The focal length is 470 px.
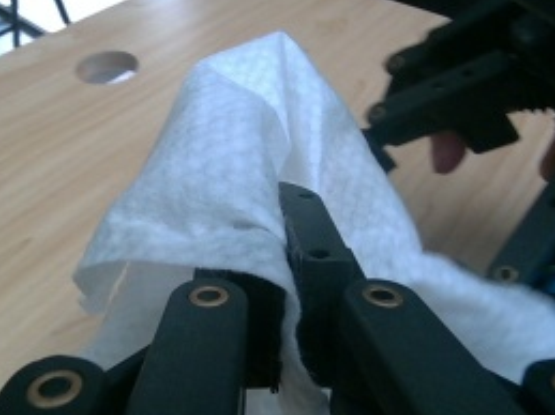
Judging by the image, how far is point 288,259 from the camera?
87mm

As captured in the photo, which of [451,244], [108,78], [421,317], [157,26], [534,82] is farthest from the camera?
[157,26]

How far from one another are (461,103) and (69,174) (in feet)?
0.72

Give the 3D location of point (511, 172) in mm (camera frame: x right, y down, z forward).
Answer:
(141, -21, 299)

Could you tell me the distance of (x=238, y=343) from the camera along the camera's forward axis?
6.0 cm

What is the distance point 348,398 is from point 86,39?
1.292 feet

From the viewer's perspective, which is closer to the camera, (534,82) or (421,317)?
(421,317)

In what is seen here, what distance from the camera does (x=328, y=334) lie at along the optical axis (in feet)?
0.26

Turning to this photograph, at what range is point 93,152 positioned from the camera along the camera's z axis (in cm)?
28.8

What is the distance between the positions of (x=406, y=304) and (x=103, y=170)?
24.6 cm

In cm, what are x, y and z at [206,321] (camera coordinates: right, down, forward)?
(-1.0, 1.6, 6.4)

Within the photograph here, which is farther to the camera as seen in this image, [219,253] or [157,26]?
[157,26]

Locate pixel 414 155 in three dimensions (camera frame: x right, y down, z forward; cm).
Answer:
(8.5, -3.3, 30.5)

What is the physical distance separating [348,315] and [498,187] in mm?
252

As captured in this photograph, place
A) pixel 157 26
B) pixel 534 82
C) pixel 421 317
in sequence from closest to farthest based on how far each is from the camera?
pixel 421 317 < pixel 534 82 < pixel 157 26

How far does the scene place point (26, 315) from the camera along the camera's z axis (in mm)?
210

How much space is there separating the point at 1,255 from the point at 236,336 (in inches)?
8.69

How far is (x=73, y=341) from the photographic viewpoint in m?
0.20

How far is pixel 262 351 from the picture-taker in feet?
0.27

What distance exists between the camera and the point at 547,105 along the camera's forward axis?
164 mm

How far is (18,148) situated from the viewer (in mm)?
287

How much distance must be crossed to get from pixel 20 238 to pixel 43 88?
14.6 centimetres

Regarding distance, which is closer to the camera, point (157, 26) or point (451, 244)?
point (451, 244)
